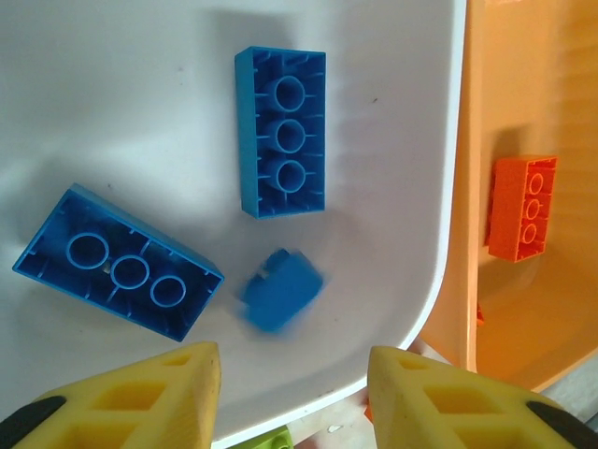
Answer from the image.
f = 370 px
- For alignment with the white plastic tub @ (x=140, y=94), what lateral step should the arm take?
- Left by 5.9 centimetres.
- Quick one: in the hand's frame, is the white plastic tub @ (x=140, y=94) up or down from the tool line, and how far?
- Up by 5.7 centimetres.
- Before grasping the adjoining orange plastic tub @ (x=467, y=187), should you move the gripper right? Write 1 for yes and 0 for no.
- 1
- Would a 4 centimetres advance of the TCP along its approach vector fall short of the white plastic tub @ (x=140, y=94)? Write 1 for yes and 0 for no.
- 1
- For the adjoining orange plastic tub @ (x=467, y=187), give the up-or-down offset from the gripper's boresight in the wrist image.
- Up by 2.5 centimetres.
